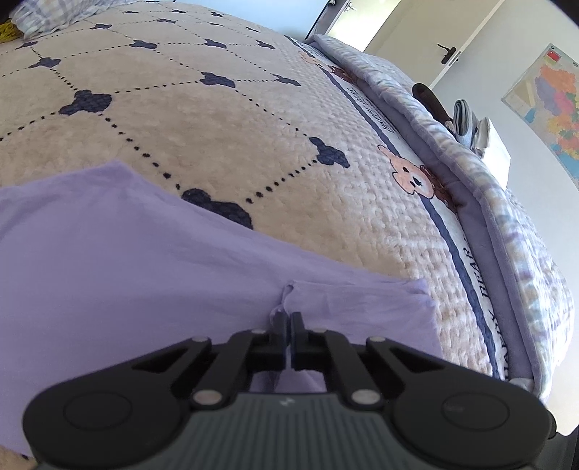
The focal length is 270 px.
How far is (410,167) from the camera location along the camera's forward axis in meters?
0.464

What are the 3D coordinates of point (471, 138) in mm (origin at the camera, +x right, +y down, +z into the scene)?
(516, -325, 576)

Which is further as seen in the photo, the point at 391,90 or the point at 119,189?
the point at 391,90

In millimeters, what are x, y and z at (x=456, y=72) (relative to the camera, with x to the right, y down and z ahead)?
(1284, -1373, 1388)

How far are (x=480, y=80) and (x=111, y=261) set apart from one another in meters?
2.246

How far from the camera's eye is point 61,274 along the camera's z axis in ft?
0.362

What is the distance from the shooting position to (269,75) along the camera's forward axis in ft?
1.542

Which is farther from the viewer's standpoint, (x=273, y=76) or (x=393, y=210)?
(x=273, y=76)

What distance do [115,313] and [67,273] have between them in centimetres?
3.9

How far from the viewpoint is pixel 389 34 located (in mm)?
1758

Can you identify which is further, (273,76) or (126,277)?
(273,76)

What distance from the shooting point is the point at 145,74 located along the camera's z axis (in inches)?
11.03

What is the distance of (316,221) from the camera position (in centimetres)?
25.4

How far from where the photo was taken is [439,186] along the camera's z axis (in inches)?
19.06

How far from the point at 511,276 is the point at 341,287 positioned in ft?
1.074

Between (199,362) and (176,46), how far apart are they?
59.0 centimetres

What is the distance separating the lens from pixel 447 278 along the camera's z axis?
1.020 feet

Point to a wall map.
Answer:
[546,97]
